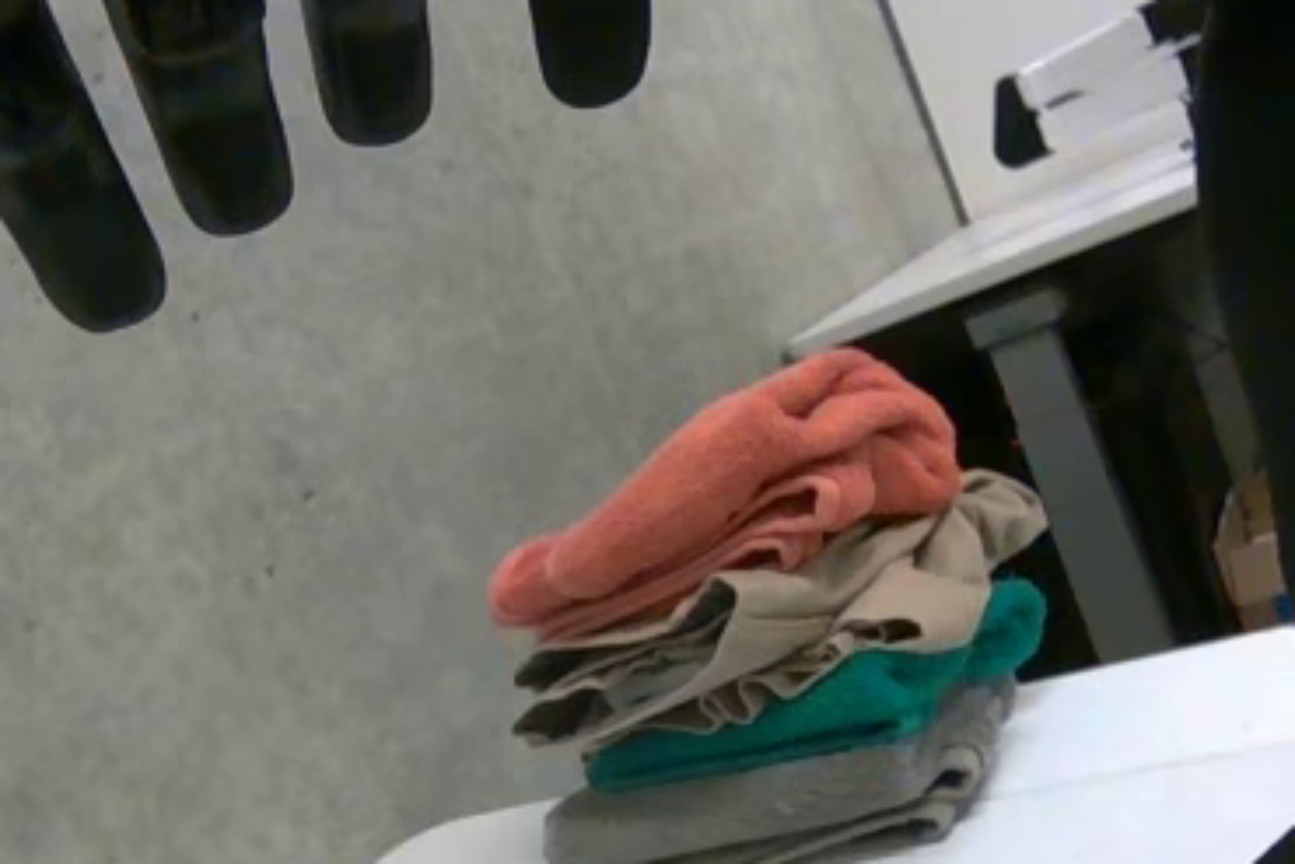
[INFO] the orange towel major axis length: 23.6 cm
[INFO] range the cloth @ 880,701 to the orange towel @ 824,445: 11.7 cm
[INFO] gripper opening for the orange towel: 6.8 cm
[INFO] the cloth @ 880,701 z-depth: 58.3 cm
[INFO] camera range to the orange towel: 61.2 cm
